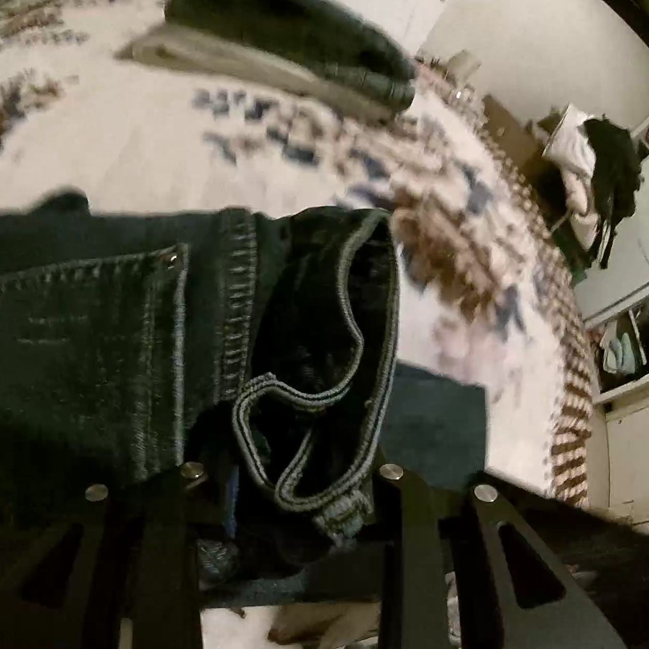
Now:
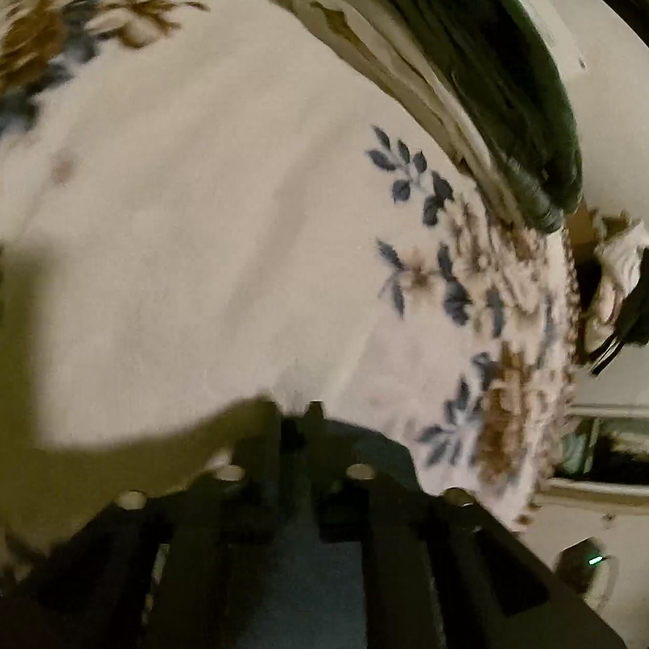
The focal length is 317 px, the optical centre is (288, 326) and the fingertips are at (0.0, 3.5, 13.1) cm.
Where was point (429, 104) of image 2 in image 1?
[245, 64]
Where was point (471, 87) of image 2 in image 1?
[264, 36]
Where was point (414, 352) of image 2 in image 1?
[261, 181]
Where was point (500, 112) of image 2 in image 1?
[295, 38]
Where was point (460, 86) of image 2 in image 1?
[255, 40]
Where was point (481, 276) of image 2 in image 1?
[331, 141]
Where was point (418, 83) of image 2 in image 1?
[229, 56]
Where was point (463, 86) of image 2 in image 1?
[258, 39]
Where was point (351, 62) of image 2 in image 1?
[182, 68]
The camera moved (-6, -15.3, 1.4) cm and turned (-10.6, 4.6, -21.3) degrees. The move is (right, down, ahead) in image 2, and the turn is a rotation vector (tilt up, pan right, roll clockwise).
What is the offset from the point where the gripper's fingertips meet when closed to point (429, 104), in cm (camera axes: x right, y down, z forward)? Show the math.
Match in image 1: (245, 64)
Lens distortion: too large to triangulate
Depth ≈ 17.9 cm
Right of the camera ≈ 10.7 cm
Down from the camera ≈ -16.8 cm
Offset = (right, down, depth) - fingertips = (10.7, -16.8, 17.9) - (0.0, 3.5, 13.1) = (10.7, -20.3, 4.8) cm
If I closed now, would that point be between the fingertips? no
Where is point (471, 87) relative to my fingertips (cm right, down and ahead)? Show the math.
Match in image 1: (264, 36)
Lens distortion: too large to triangulate
Depth ≈ 15.4 cm
Right of the camera ≈ 13.5 cm
Down from the camera ≈ -17.7 cm
Offset = (right, down, depth) - fingertips = (13.5, -17.7, 15.4) - (0.0, 3.5, 13.1) = (13.5, -21.2, 2.3) cm
If I closed now, would that point be between the fingertips? no
